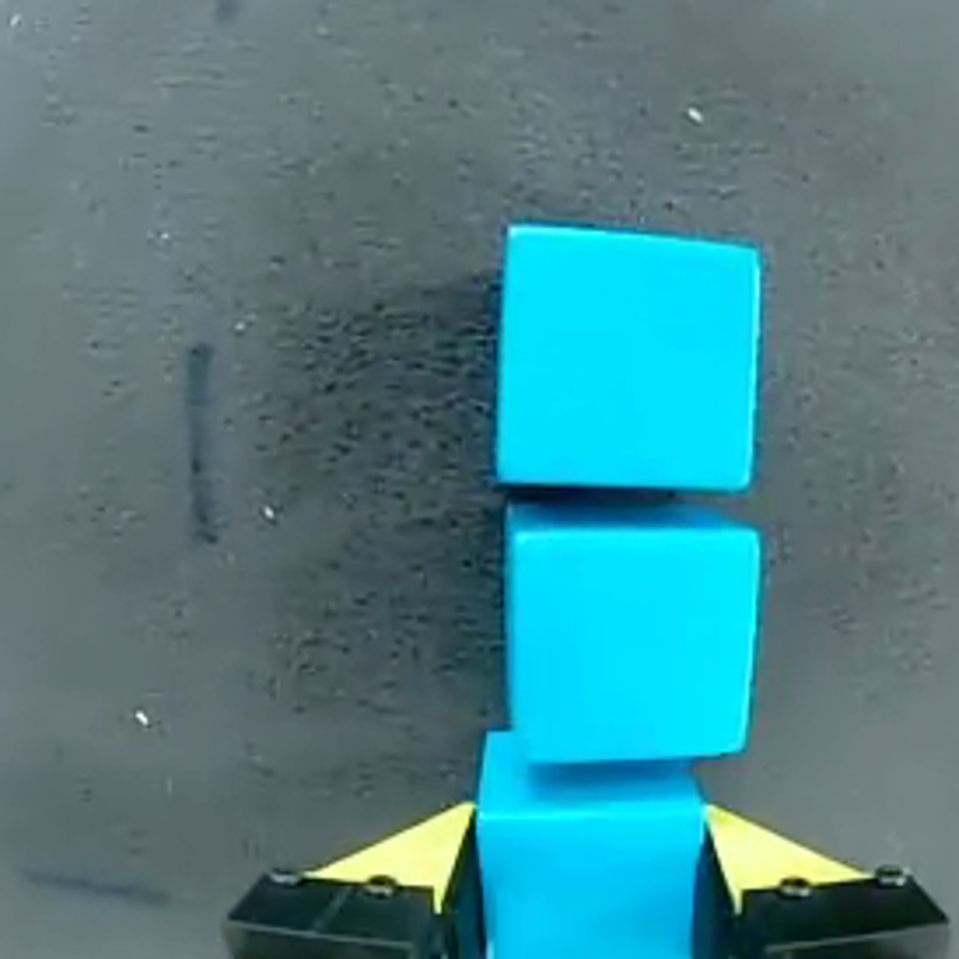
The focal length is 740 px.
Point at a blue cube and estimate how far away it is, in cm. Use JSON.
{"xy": [628, 330], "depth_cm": 8.1}
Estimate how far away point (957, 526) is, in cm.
12.5
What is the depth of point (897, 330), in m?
0.12
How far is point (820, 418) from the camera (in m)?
0.12
